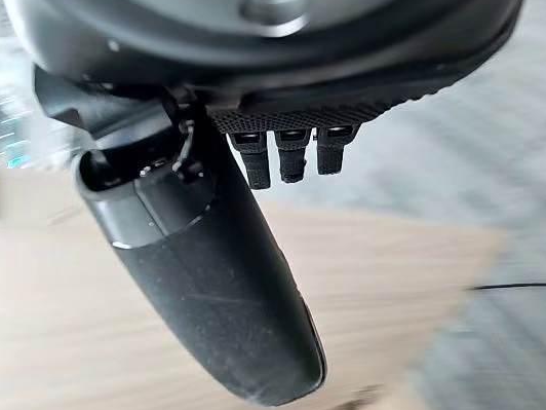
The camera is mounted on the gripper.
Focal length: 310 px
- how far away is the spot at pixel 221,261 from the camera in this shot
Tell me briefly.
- About 6 centimetres.
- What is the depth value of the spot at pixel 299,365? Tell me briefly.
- Somewhere near 8 centimetres.
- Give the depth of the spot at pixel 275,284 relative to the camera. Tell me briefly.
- Somewhere near 7 centimetres.
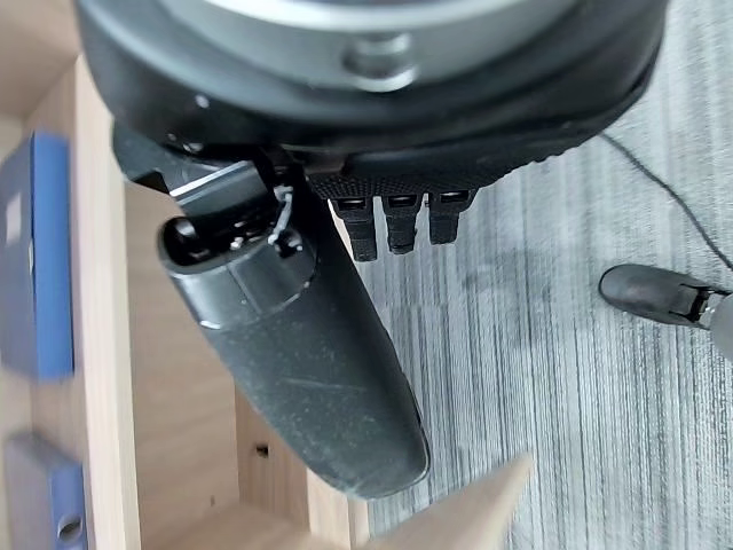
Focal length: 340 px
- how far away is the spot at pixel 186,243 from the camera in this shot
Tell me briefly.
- About 6 centimetres.
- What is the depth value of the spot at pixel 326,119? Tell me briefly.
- Somewhere near 5 centimetres.
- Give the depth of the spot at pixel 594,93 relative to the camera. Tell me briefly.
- Somewhere near 5 centimetres.
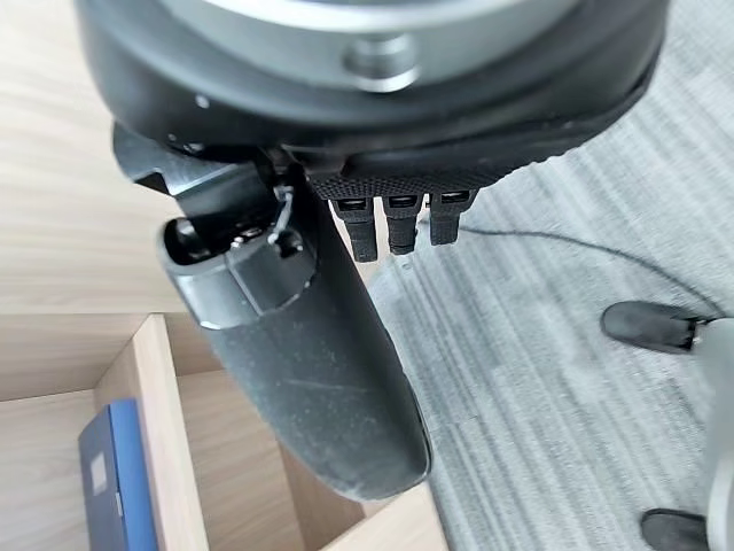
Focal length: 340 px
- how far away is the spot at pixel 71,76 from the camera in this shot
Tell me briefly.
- About 25 centimetres.
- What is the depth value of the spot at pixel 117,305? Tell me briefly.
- Somewhere near 44 centimetres.
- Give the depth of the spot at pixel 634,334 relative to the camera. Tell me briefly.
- Somewhere near 52 centimetres.
